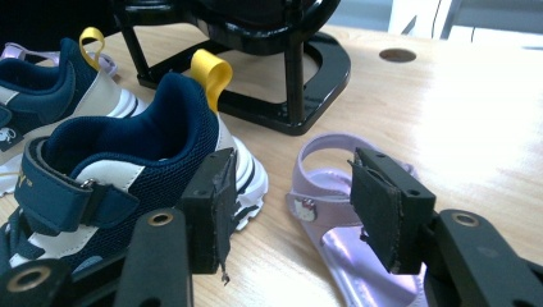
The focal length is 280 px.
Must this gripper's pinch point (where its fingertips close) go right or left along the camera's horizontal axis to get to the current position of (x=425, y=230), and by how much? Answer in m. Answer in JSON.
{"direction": "right", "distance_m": 0.031}

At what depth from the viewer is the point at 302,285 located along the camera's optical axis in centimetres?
17.2

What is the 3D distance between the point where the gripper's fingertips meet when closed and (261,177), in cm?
10.4

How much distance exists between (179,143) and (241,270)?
9.4 cm

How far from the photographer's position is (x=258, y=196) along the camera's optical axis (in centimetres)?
20.6

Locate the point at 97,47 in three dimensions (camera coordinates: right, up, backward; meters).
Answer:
(-0.160, 0.097, -0.255)

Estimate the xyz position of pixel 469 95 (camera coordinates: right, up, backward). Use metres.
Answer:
(0.221, 0.064, -0.308)

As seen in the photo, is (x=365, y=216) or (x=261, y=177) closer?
(x=365, y=216)

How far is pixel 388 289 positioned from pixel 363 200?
0.087 m

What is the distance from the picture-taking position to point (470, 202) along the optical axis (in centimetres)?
20.7

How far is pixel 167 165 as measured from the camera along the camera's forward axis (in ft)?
0.484

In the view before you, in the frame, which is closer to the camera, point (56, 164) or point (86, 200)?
point (86, 200)

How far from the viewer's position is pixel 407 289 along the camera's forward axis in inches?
5.60

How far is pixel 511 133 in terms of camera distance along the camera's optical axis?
257 millimetres

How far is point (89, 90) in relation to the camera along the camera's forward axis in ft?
0.819

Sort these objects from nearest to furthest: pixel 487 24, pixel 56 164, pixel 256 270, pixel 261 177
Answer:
1. pixel 56 164
2. pixel 256 270
3. pixel 261 177
4. pixel 487 24

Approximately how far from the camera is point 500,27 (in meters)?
1.328

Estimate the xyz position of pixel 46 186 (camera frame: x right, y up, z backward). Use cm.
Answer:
(-9.7, -1.4, -12.0)

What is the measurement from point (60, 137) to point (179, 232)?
0.133 metres

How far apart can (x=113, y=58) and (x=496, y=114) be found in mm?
560

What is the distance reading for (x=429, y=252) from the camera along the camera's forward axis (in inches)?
2.77

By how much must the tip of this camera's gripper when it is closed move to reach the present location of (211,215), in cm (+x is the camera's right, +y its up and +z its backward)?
(-2.4, -1.0, 3.9)

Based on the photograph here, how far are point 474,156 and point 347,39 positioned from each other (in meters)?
0.292

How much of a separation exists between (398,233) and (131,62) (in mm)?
502

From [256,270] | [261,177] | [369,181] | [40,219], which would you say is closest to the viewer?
[369,181]

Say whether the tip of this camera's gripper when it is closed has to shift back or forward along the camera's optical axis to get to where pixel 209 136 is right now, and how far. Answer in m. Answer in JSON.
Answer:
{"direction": "forward", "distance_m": 0.052}

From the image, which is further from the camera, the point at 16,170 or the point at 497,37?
the point at 497,37
